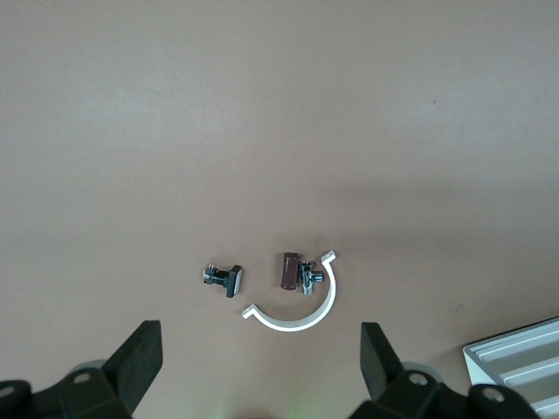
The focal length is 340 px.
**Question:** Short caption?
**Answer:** Small parts between gripper fingers

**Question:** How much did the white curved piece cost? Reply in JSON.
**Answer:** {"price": null, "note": "can't tell from the photo"}

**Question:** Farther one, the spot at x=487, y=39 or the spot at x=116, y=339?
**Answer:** the spot at x=116, y=339

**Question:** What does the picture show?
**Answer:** A few small parts, including a white curved piece, lie on a plain beige-grey surface, with black gripper fingers at the bottom and a ridged light-grey object at the right edge.

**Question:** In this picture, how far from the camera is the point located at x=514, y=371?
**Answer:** 56.2 centimetres

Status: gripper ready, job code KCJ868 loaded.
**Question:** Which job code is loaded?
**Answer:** KCJ868

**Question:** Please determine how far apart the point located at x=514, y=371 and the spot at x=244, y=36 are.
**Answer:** 70.8 centimetres

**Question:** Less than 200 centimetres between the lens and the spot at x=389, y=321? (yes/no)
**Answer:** yes

